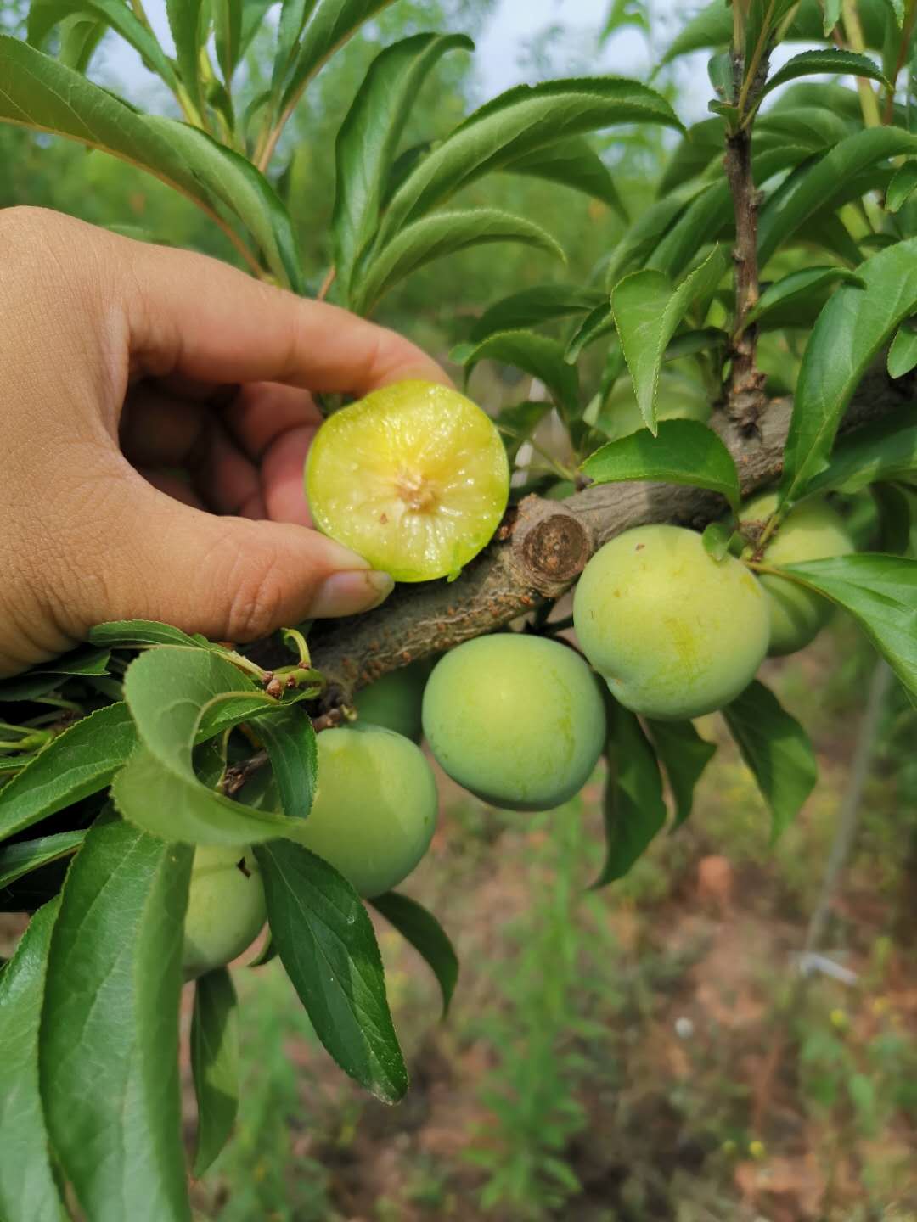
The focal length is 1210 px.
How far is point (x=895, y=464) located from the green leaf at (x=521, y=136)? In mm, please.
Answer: Approx. 118 millimetres
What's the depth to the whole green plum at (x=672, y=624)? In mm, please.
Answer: Approx. 269 millimetres
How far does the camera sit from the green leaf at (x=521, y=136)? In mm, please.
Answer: Approx. 292 millimetres
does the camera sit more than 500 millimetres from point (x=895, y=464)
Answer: Nope
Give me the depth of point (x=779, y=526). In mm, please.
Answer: Approx. 290 millimetres
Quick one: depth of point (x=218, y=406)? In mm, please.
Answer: Approx. 404 millimetres
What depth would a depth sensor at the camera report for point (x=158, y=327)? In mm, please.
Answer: Approx. 309 millimetres
